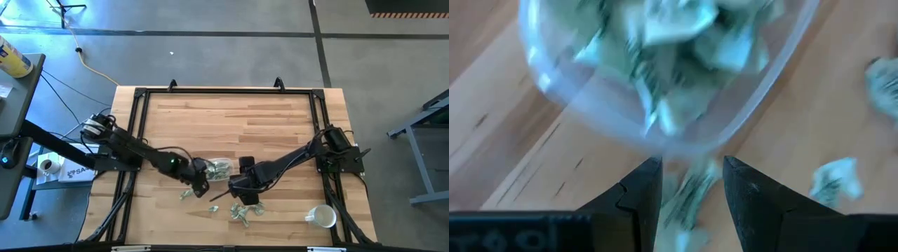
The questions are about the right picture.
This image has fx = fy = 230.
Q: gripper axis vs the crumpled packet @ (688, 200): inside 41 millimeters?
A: Yep
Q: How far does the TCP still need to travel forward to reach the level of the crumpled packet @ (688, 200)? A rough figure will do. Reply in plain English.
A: For the fingertips to be even with the crumpled packet @ (688, 200), the arm must advance 1 centimeter.
